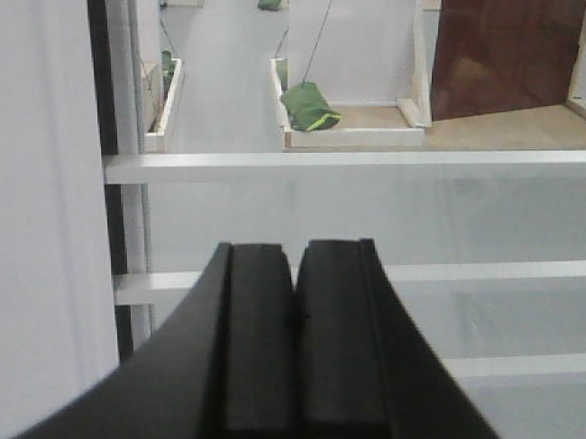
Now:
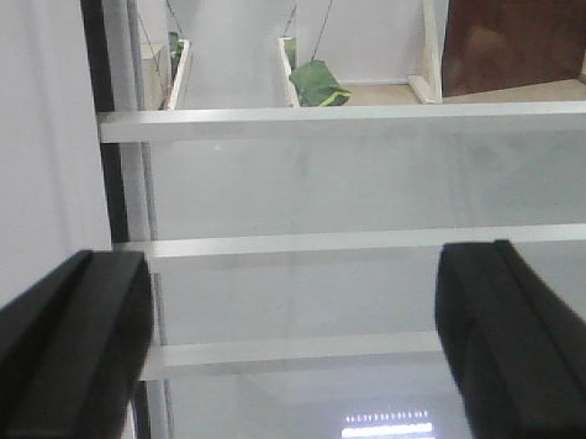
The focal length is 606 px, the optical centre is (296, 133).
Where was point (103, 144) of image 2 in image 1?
[106, 186]
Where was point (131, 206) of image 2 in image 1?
[130, 241]
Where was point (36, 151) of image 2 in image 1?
[42, 189]
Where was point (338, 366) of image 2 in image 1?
hidden
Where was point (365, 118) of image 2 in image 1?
[354, 159]
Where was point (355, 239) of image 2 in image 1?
hidden
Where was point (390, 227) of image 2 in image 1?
hidden
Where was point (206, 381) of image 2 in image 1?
hidden
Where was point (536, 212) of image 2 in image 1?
[516, 250]
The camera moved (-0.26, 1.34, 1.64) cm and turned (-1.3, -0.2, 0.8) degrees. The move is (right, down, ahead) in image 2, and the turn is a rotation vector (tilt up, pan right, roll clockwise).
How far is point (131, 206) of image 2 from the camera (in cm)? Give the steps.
Same point in image 1: (130, 241)
Lens distortion: small
Corrected for the turn = (130, 241) rotated by (1.3, 0.2, -0.8) degrees = (134, 229)
Disparity in y = 229 − 206 = 23 px
Pixels from centre = 229 − 133 = 96 px
Depth = (focal length × move down − pixels from centre × move ahead) ÷ disparity = (606 × 1.34 − 96 × 1.64) ÷ 23 = (812.04 − 157.44) ÷ 23 = 654.6 ÷ 23 = 28.5 cm
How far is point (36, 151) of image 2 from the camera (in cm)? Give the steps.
Same point in image 1: (42, 189)
Lens distortion: small
Corrected for the turn = (42, 189) rotated by (1.3, 0.2, -0.8) degrees = (46, 179)
Disparity in y = 179 − 151 = 28 px
Pixels from centre = 179 − 133 = 46 px
Depth = (focal length × move down − pixels from centre × move ahead) ÷ disparity = (606 × 1.34 − 46 × 1.64) ÷ 28 = (812.04 − 75.44) ÷ 28 = 736.6 ÷ 28 = 26.3 cm
